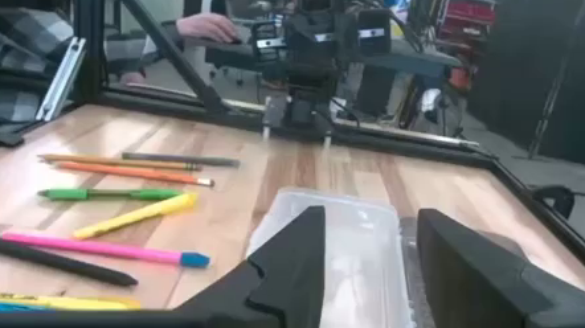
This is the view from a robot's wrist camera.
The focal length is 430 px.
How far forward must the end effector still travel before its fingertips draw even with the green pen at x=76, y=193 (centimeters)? 29.8cm along the approach axis.
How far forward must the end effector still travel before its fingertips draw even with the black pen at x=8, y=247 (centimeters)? 20.0cm along the approach axis.
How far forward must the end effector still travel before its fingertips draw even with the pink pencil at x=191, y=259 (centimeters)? 22.1cm along the approach axis.
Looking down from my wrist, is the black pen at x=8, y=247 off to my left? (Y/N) Y.
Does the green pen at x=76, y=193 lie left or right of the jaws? That's left.
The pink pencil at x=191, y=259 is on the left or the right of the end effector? Easy: left.
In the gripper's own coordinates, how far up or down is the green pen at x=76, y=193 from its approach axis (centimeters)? You'd move 14.1cm down.
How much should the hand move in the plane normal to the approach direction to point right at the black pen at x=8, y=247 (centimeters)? Shift 27.4cm left and 14.1cm down.
